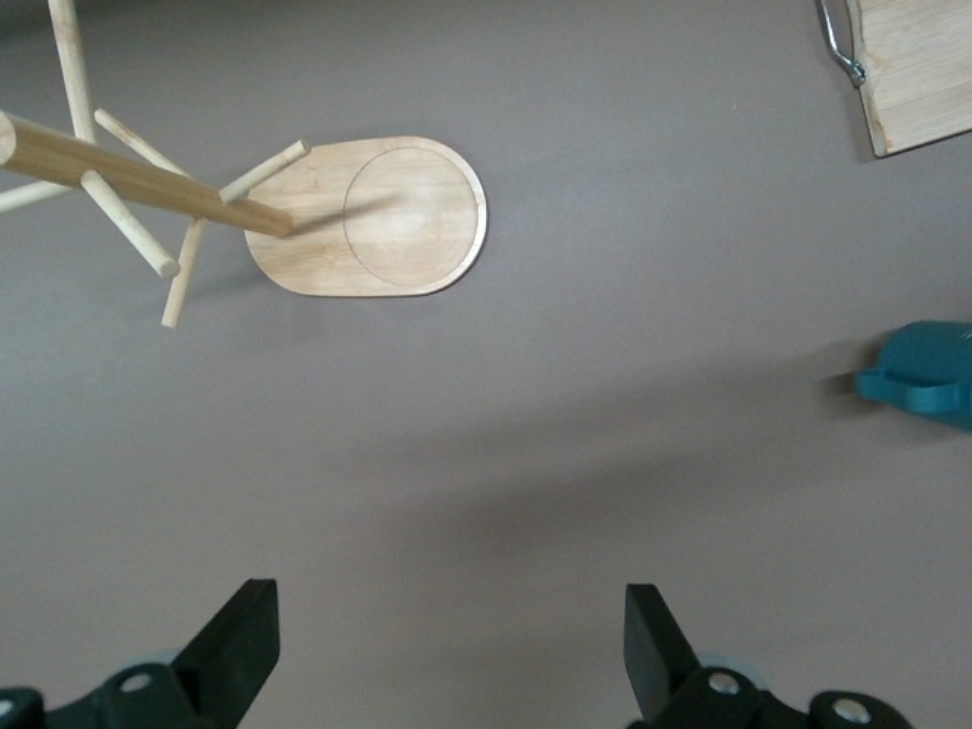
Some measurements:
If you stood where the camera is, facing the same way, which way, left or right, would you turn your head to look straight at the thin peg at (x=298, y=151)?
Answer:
Left
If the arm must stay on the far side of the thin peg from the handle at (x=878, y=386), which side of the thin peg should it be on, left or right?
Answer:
Left
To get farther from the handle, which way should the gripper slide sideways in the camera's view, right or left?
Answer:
Left
